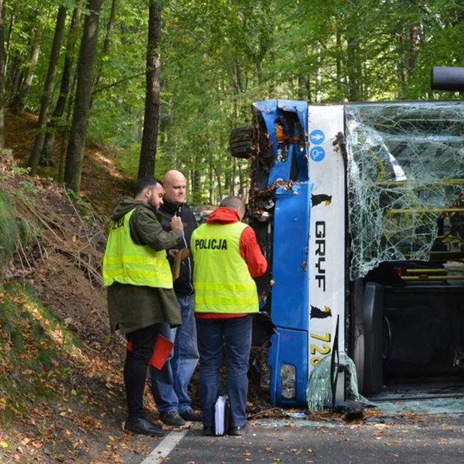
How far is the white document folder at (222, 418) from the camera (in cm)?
706.6
